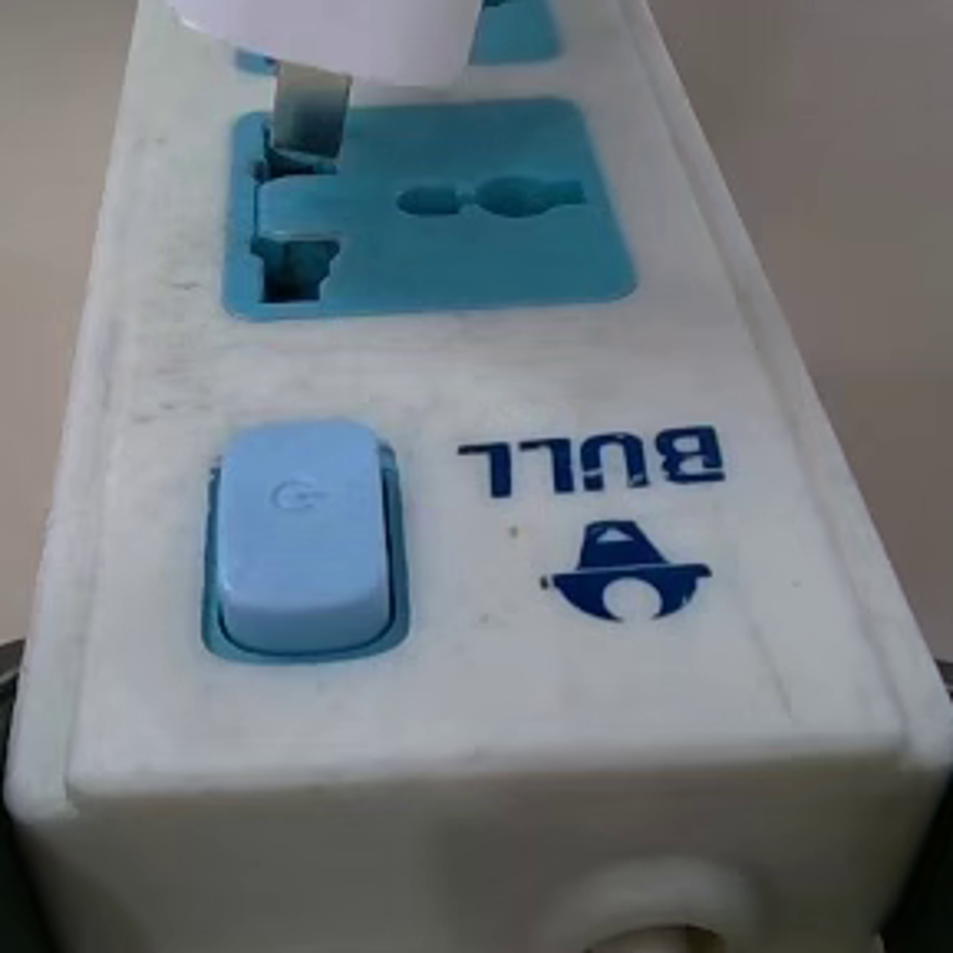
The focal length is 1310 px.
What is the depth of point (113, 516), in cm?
8.4
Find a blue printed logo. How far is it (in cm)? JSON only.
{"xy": [614, 545], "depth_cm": 8.1}
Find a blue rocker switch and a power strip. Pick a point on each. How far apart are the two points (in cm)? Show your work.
Blue rocker switch: pixel (298, 486), depth ~ 8.2 cm
Power strip: pixel (476, 641), depth ~ 7.6 cm
Difference across the image ~ 1.4 cm
Depth difference = 8.2 - 7.6 = 0.6 cm
Total distance = sqrt(difference across the image**2 + depth difference**2) = sqrt(1.4**2 + 0.6**2) = 1.5 cm
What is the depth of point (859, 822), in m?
0.074
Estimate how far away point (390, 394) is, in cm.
9.1
